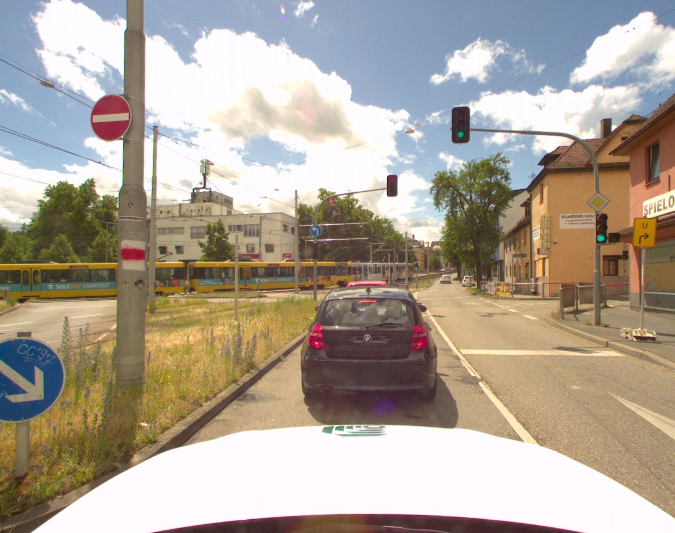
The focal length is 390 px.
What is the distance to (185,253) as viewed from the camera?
74918mm

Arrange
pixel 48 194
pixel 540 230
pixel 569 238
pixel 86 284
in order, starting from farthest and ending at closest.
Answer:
pixel 48 194
pixel 86 284
pixel 540 230
pixel 569 238

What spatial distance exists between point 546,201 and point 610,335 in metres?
20.5

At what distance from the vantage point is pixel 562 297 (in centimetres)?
1249

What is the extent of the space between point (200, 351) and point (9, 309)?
19.0 metres

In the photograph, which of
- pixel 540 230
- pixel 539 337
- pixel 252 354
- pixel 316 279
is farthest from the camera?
pixel 316 279

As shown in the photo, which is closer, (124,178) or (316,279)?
(124,178)

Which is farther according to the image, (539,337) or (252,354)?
(539,337)

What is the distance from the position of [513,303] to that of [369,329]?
63.7 feet

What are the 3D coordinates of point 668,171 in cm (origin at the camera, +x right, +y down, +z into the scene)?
(1080, -305, 1255)

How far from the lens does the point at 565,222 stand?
25749 millimetres

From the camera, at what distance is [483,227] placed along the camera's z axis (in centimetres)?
3597

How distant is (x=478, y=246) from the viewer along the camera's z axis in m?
36.2

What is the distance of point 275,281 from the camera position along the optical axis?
4495 cm

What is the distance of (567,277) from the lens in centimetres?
2560

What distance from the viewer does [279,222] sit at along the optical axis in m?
69.7

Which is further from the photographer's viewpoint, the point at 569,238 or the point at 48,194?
the point at 48,194

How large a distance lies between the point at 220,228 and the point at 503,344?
59200 millimetres

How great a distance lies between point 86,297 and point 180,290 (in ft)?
26.3

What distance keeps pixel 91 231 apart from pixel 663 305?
255 feet

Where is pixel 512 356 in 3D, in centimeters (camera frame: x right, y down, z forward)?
(338, 173, 740)

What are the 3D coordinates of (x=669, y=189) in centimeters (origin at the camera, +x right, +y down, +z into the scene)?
(1079, -246, 1247)

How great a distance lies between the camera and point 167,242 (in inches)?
3001
